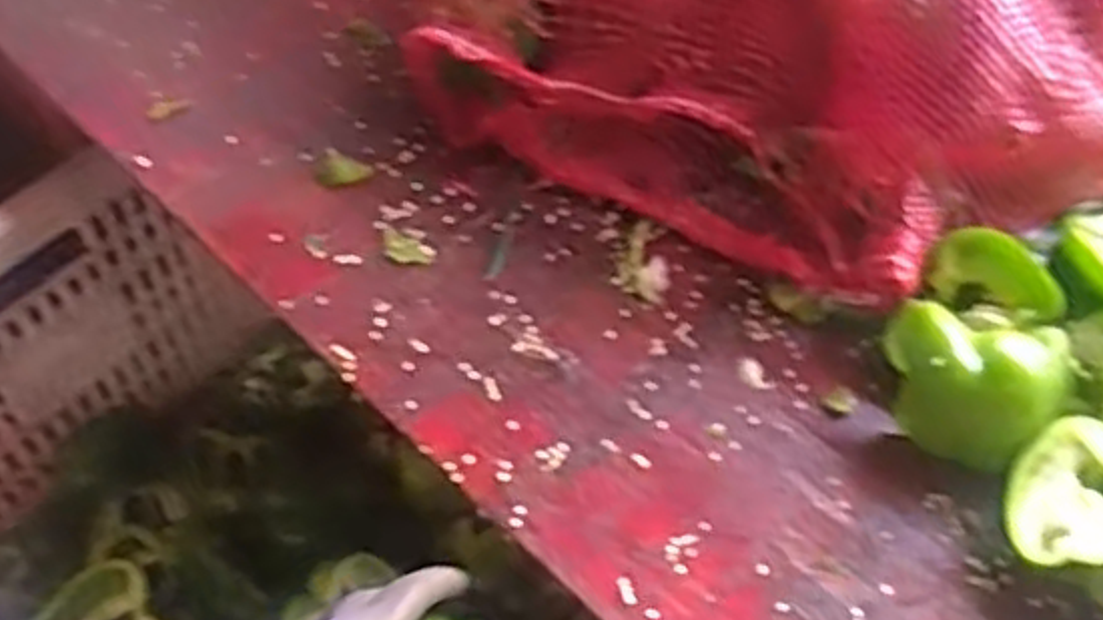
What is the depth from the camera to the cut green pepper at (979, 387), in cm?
57.4
